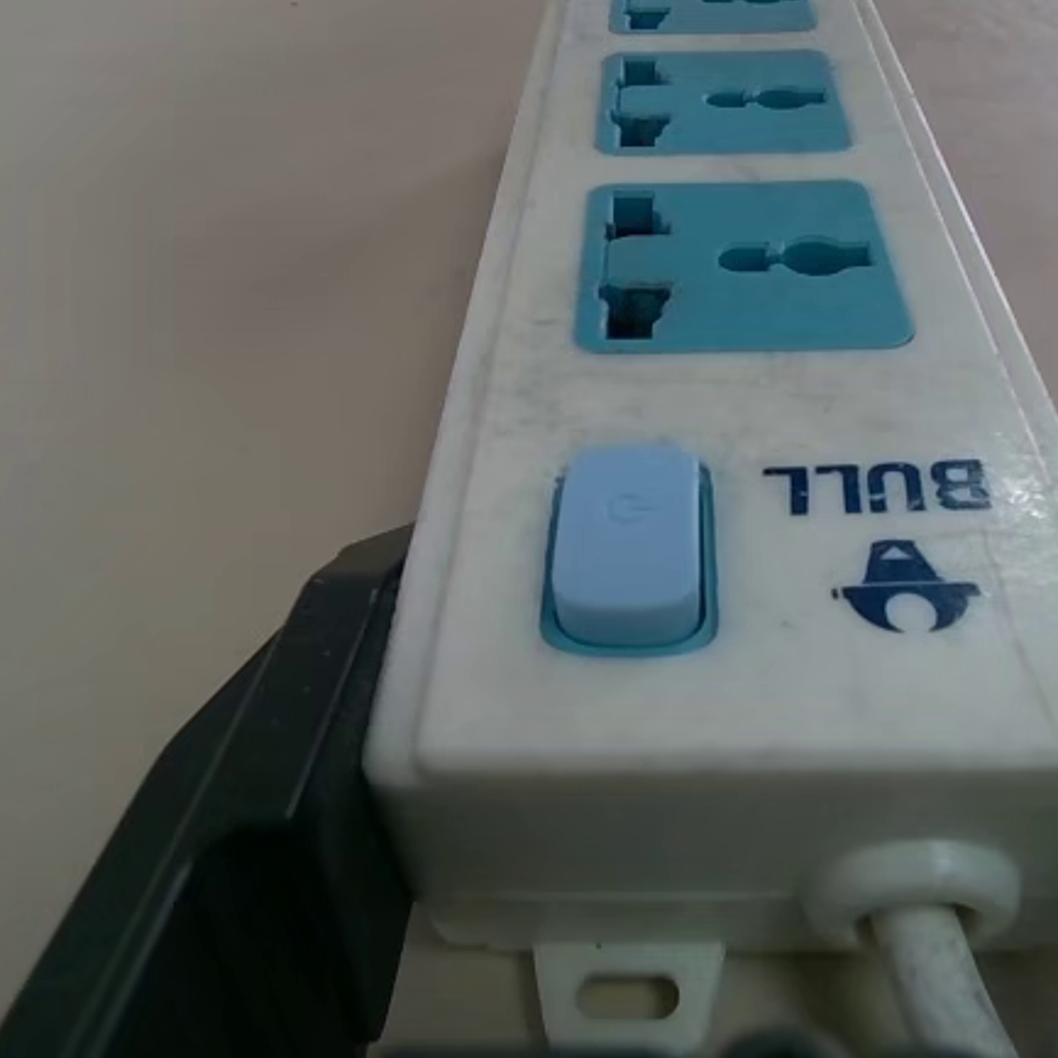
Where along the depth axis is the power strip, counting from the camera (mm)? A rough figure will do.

68 mm

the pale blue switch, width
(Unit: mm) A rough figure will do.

11 mm

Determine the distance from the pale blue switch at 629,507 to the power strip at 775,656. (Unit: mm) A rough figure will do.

16 mm

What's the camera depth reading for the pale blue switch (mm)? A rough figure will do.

74 mm

